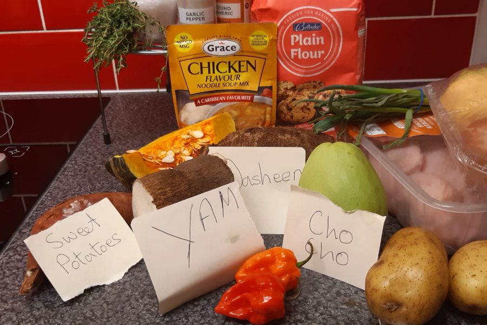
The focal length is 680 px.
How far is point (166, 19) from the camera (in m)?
0.762
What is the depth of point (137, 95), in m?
0.954
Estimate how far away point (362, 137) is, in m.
0.669
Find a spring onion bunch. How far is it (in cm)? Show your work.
Position in the image: (367, 108)
Edge pixels: (297, 102), (429, 106)
Span in pixels = sqrt((429 - 297)^2 + (106 - 102)^2) = 132 px
Physical span ≈ 13.0 cm
Distance = focal length * physical span / span in pixels = 680 * 13.0 / 132 = 67.0 cm
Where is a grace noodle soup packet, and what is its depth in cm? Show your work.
Position in the image: (224, 72)
Edge pixels: (169, 54), (275, 89)
Span in pixels = sqrt((275 - 169)^2 + (89 - 54)^2) = 112 px
Physical span ≈ 11.8 cm
Distance = focal length * physical span / span in pixels = 680 * 11.8 / 112 = 71.6 cm
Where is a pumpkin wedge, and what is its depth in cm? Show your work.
Position in the image: (170, 149)
Edge pixels: (112, 174), (234, 121)
Span in pixels = sqrt((234 - 112)^2 + (174 - 121)^2) = 133 px
Physical span ≈ 13.7 cm
Distance = focal length * physical span / span in pixels = 680 * 13.7 / 133 = 70.0 cm
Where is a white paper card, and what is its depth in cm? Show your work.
Position in the image: (196, 244)
Edge pixels: (151, 277), (245, 208)
Span in pixels = sqrt((245 - 151)^2 + (277 - 208)^2) = 117 px
Physical span ≈ 9.9 cm
Distance = focal length * physical span / span in pixels = 680 * 9.9 / 117 = 57.5 cm
